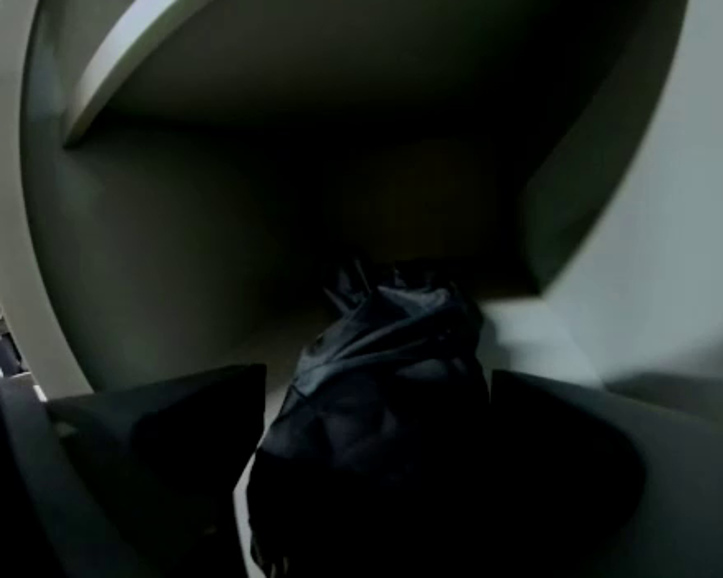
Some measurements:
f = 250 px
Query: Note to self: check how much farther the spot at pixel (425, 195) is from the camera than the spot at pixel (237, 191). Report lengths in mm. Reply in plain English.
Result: Subtracting the depth of the spot at pixel (237, 191) from that of the spot at pixel (425, 195) gives 108 mm.
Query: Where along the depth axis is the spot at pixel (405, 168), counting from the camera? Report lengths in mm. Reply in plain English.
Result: Relative to the camera, the spot at pixel (405, 168) sits at a depth of 342 mm.
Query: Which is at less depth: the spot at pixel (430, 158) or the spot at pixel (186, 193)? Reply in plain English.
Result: Of the spot at pixel (430, 158) and the spot at pixel (186, 193), the shallower in depth is the spot at pixel (186, 193).
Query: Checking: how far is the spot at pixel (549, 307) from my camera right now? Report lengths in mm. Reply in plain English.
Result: In camera coordinates, the spot at pixel (549, 307) has a depth of 191 mm.
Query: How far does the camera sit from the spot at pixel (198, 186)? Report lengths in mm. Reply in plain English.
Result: In camera coordinates, the spot at pixel (198, 186) has a depth of 194 mm.
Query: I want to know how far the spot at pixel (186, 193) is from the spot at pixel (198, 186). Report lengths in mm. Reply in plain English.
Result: The spot at pixel (186, 193) and the spot at pixel (198, 186) are 15 mm apart.
